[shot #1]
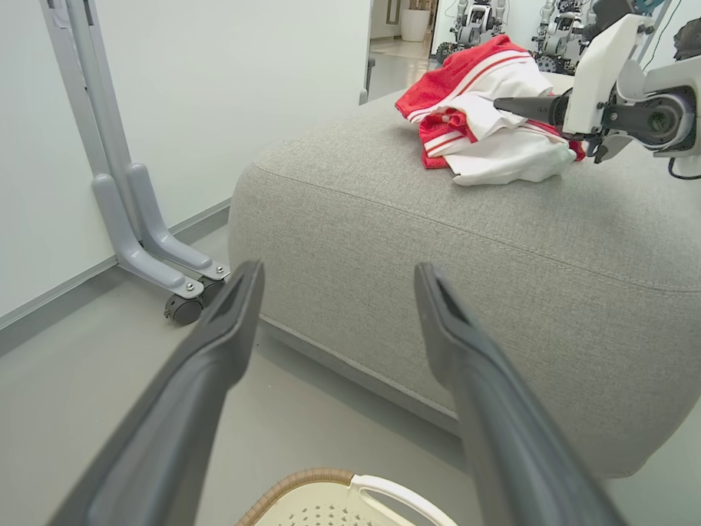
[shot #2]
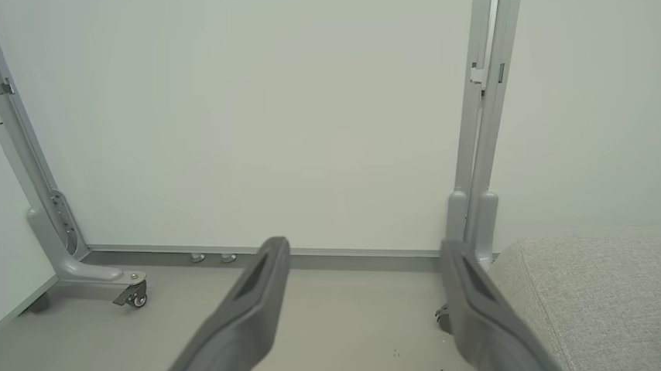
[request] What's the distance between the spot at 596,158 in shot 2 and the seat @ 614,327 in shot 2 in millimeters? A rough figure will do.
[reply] 553 mm.
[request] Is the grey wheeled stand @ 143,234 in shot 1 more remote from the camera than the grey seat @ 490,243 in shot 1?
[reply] Yes.
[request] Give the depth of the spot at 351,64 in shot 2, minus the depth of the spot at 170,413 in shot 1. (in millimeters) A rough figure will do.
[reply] 682 mm.
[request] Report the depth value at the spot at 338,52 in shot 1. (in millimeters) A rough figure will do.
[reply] 1149 mm.
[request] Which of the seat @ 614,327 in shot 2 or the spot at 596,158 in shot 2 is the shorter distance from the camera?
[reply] The seat @ 614,327 in shot 2.
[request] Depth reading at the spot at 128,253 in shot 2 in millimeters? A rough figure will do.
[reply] 1038 mm.
